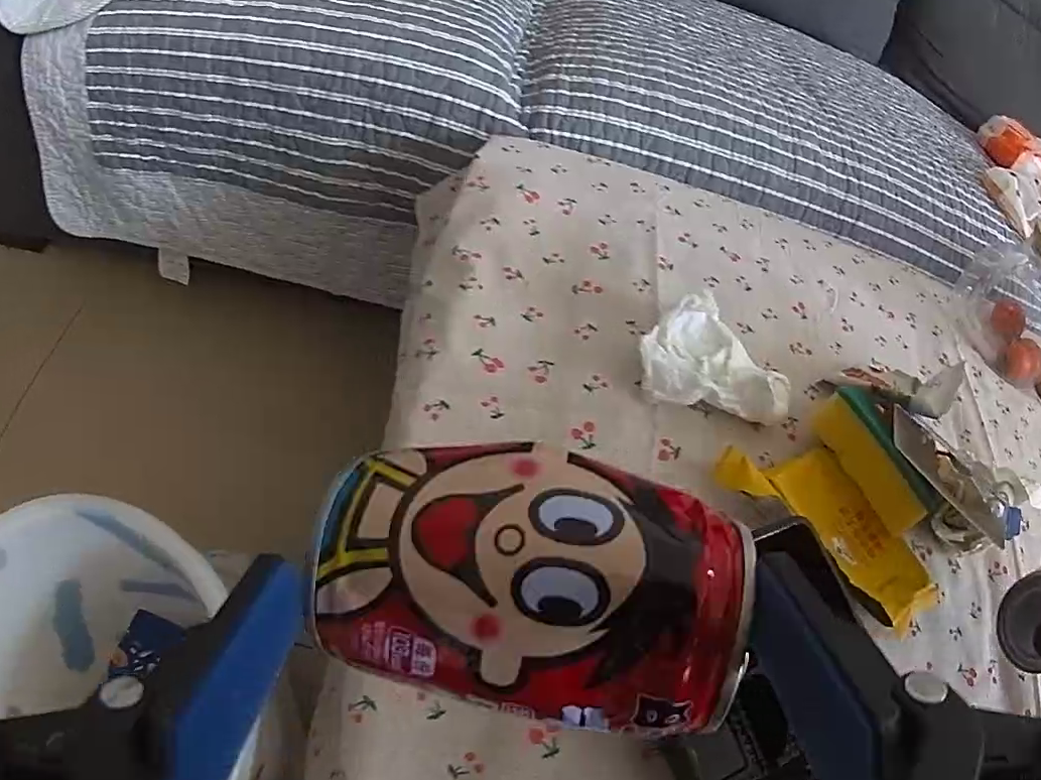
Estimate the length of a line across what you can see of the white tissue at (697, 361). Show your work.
Actual size ≈ 7.7 cm
Edges: (660, 320), (751, 421)
Apparent size = √((751 − 660)² + (421 − 320)²) = 136 px
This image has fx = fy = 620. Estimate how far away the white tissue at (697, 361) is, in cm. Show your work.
Depth = focal length × actual size ÷ apparent size = 620 × 7.7 ÷ 136 = 35.1 cm
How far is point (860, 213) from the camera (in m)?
0.502
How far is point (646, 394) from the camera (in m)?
0.338
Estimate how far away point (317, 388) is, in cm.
67.7
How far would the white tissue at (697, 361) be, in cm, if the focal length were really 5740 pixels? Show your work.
Depth = focal length × actual size ÷ apparent size = 5740 × 7.7 ÷ 136 = 325.0 cm
